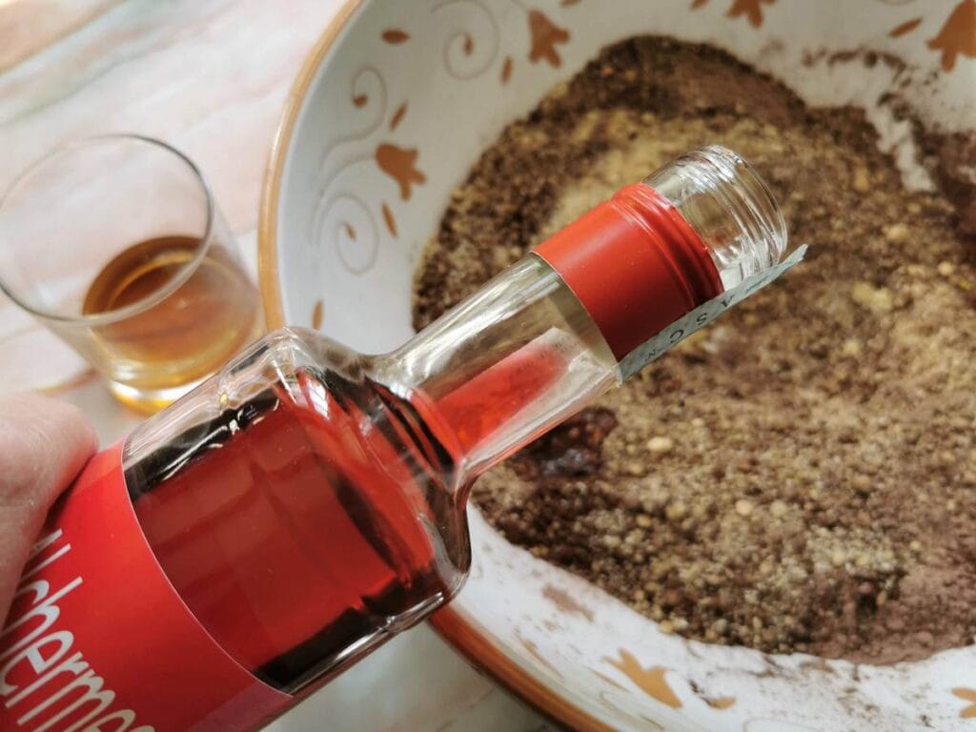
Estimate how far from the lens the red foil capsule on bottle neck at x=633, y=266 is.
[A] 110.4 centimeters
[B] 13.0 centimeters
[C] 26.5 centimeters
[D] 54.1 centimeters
C
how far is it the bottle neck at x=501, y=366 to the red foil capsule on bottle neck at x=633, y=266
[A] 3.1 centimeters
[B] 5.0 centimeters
B
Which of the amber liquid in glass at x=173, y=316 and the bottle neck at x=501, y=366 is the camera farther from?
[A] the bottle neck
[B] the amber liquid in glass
B
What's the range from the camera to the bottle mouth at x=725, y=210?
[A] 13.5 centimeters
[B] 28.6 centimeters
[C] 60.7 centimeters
B
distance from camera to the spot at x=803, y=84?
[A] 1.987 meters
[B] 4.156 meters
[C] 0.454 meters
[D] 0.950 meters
C
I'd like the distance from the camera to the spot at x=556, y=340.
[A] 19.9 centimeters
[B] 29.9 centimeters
B
